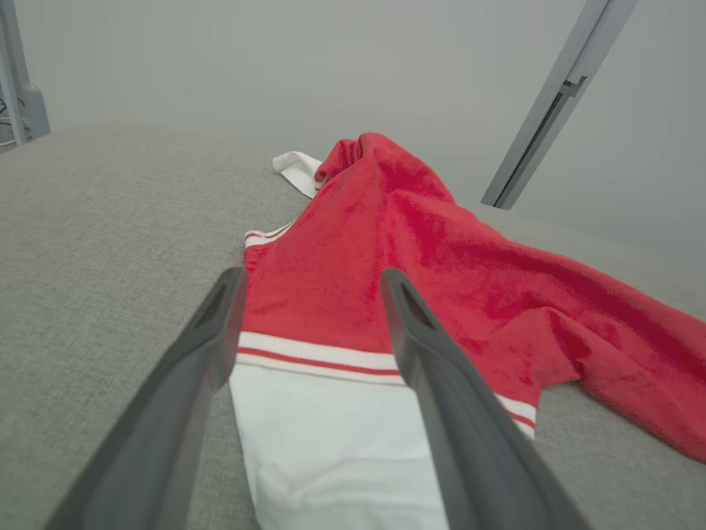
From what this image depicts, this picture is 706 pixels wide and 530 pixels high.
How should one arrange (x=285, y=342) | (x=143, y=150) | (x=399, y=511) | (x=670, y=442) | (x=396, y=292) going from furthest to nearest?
(x=143, y=150) > (x=670, y=442) > (x=285, y=342) > (x=399, y=511) > (x=396, y=292)

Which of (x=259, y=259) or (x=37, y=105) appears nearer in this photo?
(x=259, y=259)

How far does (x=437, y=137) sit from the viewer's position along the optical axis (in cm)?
68.2

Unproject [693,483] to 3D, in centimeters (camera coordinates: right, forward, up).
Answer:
(18.6, 20.2, -12.0)

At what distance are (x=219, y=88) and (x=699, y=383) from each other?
2.505ft

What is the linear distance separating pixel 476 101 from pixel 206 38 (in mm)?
496

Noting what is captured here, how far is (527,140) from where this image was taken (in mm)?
675

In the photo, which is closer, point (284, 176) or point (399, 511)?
point (399, 511)

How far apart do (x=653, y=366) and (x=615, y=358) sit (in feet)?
0.139

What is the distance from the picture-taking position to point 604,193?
0.717m

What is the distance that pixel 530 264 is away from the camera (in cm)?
25.6

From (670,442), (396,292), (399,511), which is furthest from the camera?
(670,442)

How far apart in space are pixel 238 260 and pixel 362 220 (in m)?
0.088

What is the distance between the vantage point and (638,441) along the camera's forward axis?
8.36 inches

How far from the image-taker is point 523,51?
0.587m

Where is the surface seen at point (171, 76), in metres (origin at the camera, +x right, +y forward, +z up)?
(-0.352, 0.660, 0.366)

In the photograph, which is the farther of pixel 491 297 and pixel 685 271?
pixel 685 271

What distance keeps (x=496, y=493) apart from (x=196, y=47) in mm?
776

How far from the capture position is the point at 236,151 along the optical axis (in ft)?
1.286

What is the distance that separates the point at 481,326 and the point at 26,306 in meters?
0.266

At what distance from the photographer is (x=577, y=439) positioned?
0.670ft

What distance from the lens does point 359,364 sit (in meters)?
0.193

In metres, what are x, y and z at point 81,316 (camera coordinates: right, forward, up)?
(-0.146, 0.182, -0.028)
